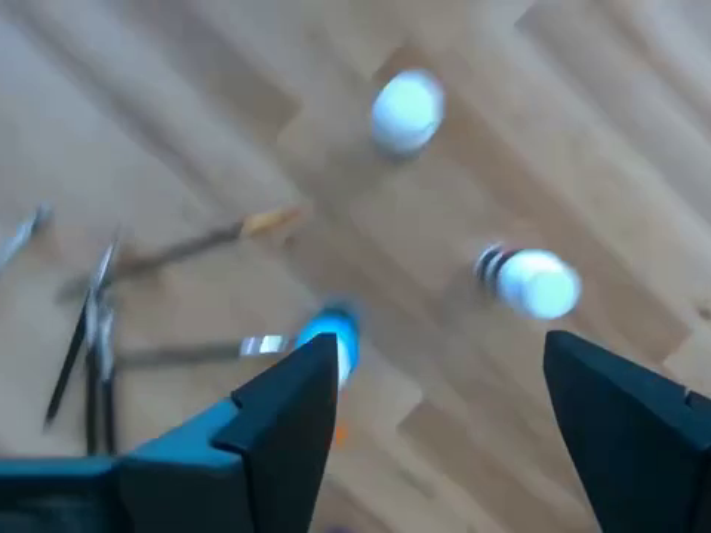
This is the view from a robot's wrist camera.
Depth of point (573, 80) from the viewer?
About 309 millimeters.
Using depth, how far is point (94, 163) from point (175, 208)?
About 57 millimeters.
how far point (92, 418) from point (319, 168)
About 225 millimeters.
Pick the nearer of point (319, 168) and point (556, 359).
Point (556, 359).
